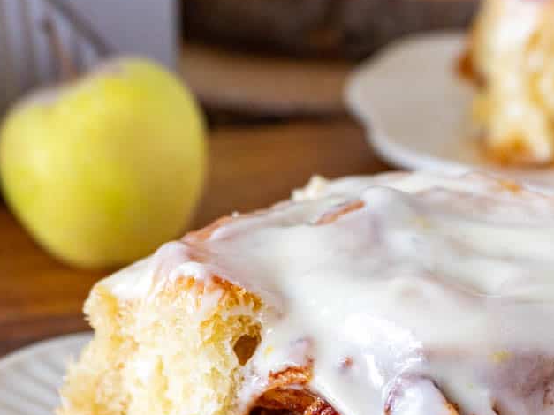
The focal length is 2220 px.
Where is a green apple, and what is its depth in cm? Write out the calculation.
Location: (104, 162)
Endpoints: (13, 213), (197, 108)
Size in pixels = √((197 - 13)² + (213 - 108)²) = 212 px
Actual size ≈ 5.8 cm
Depth = focal length · actual size / size in pixels = 2220 · 5.8 / 212 = 60.7 cm
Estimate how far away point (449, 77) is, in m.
0.719
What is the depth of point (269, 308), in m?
0.472
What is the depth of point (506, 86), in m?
0.671
